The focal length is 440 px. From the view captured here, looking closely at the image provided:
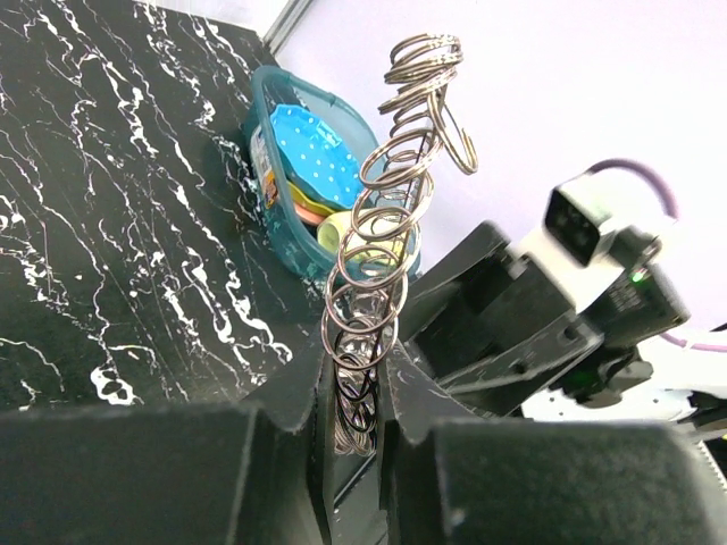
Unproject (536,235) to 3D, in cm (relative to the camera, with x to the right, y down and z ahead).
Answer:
(11.0, -2.6, 28.2)

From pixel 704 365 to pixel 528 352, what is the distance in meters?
0.28

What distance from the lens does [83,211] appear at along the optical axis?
44.2 cm

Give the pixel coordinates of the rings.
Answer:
(392,216)

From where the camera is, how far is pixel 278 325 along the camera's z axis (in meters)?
0.54

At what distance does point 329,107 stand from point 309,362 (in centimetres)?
74.2

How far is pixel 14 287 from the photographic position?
1.204 ft

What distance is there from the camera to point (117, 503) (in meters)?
0.03

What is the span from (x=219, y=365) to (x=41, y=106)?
13.27 inches

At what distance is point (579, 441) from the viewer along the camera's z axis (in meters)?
0.04

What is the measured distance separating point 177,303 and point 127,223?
10.3 centimetres

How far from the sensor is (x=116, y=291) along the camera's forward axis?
424mm

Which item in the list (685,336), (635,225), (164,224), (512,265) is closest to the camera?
(635,225)

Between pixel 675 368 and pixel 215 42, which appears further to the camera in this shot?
pixel 215 42

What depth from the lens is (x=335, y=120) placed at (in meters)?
0.79

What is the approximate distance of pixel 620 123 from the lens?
655mm

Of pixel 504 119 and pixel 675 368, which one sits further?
pixel 504 119

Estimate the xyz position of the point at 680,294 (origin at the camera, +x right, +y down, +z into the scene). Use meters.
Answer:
(0.489, 0.028, 0.678)
